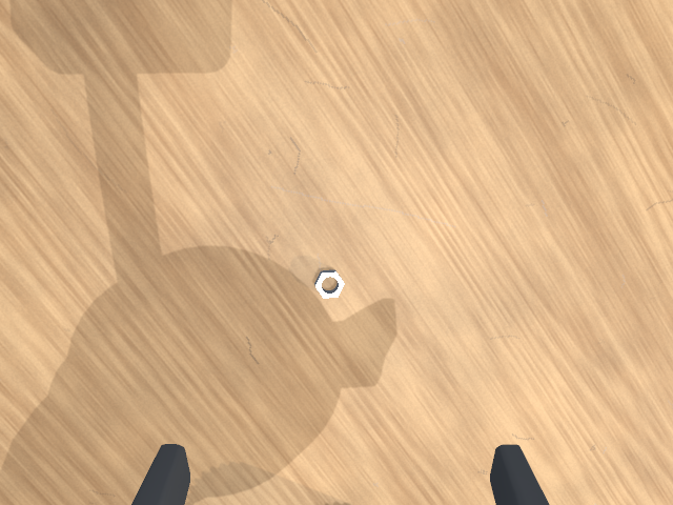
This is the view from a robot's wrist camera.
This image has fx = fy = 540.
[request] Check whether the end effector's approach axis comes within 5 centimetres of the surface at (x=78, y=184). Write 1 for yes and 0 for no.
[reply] 0
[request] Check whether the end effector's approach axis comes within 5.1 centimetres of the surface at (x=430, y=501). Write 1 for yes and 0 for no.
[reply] 0
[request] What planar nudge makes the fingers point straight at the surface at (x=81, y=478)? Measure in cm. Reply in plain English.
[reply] Shift 10.0 centimetres to the left and 6.8 centimetres down.
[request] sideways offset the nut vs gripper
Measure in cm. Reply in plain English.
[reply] 0.2 centimetres to the left, more or less.
